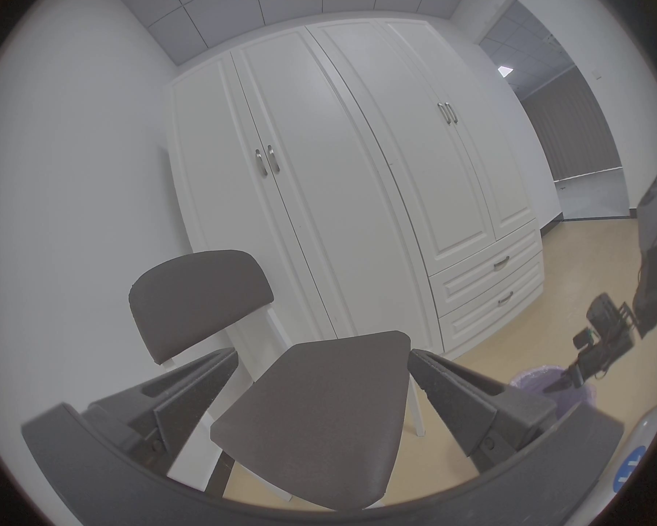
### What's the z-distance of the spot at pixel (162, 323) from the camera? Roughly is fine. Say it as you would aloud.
Twenty-nine centimetres

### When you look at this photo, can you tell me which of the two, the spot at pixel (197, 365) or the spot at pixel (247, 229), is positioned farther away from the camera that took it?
The spot at pixel (247, 229)

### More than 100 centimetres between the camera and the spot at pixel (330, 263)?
No

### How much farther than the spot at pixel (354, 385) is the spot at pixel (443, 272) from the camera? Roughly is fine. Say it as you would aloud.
Thirty-five centimetres

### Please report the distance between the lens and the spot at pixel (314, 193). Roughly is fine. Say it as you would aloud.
Sixty-two centimetres

